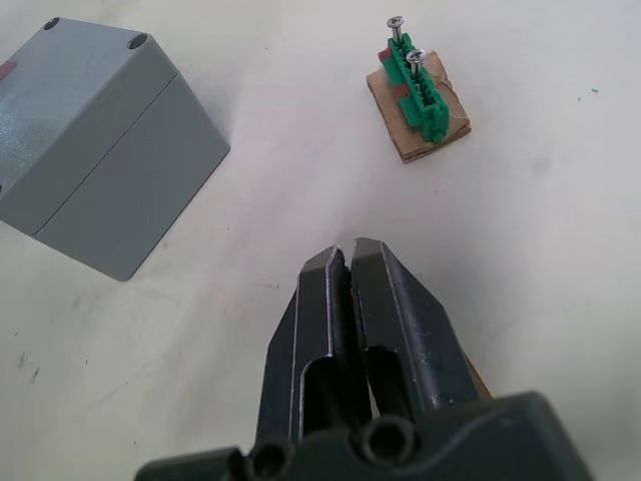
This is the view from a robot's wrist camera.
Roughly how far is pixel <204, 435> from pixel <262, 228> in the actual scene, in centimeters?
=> 6.8 centimeters.
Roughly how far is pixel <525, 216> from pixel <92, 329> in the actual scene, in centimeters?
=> 15.3 centimeters.
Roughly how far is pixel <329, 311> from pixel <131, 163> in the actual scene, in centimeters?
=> 9.6 centimeters.
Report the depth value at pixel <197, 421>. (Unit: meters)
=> 0.115 meters.
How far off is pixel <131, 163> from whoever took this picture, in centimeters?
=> 13.1 centimeters.
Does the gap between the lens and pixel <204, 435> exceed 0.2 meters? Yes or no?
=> No.
